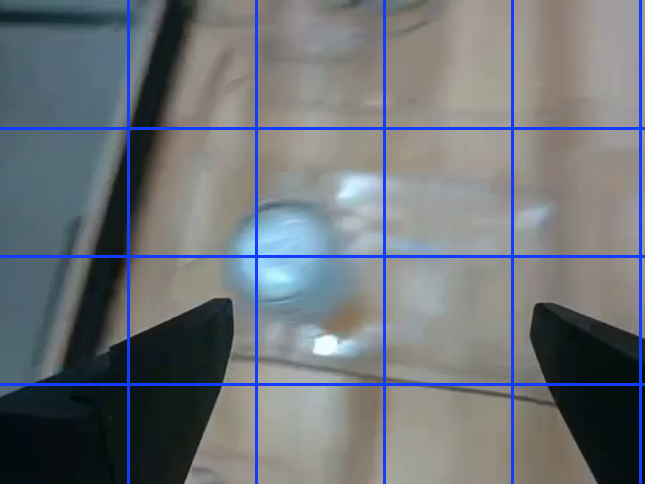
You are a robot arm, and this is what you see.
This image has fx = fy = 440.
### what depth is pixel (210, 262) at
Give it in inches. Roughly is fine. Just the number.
13

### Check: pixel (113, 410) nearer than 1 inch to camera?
No.

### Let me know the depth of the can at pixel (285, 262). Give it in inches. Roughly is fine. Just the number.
8

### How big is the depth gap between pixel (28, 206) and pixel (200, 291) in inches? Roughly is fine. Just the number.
41

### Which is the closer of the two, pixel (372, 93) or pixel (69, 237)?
pixel (372, 93)

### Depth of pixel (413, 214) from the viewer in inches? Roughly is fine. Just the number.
13

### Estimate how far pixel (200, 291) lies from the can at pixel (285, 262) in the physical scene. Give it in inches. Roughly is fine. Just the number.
6

